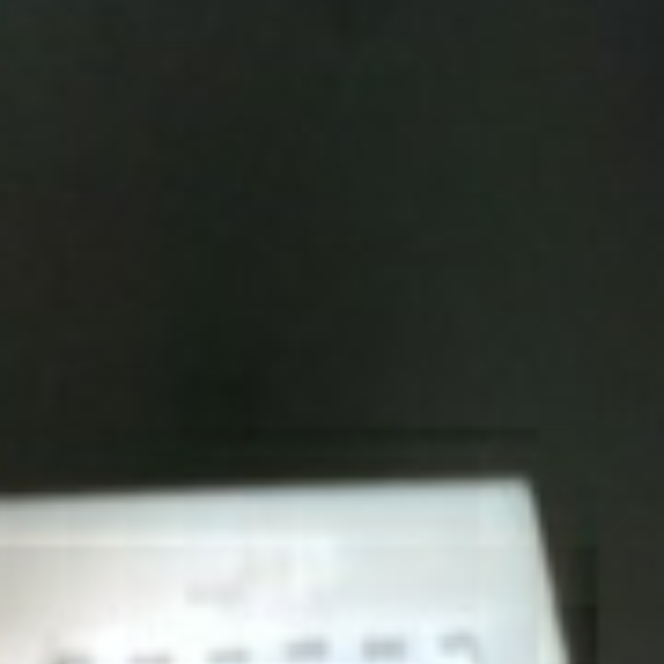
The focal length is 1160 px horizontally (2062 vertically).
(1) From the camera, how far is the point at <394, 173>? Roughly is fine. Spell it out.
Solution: thirteen centimetres
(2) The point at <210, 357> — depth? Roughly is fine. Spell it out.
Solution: fourteen centimetres
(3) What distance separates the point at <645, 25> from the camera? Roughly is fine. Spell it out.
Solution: thirteen centimetres
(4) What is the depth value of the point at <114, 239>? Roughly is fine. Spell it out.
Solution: fourteen centimetres
